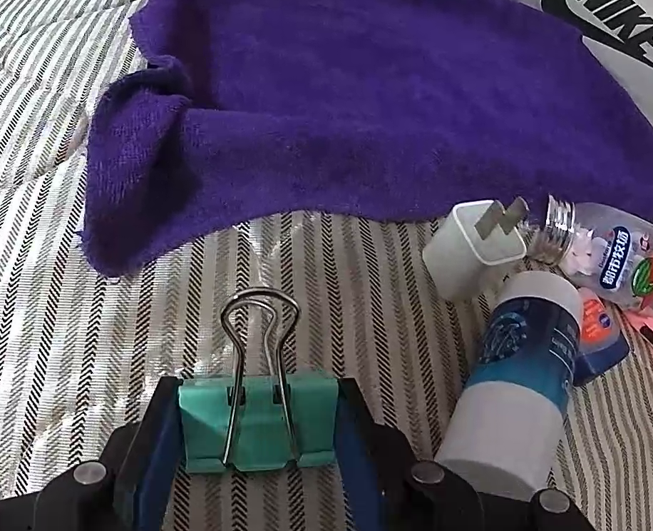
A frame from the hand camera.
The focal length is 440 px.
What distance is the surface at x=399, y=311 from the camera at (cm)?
15.5 cm

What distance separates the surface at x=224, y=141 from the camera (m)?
0.134 m

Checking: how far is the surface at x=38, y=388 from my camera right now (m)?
0.108 m

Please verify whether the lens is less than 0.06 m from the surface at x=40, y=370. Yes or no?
no

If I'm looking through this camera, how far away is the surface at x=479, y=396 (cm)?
11.9 cm

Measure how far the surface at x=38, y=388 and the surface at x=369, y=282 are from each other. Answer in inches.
4.6 in

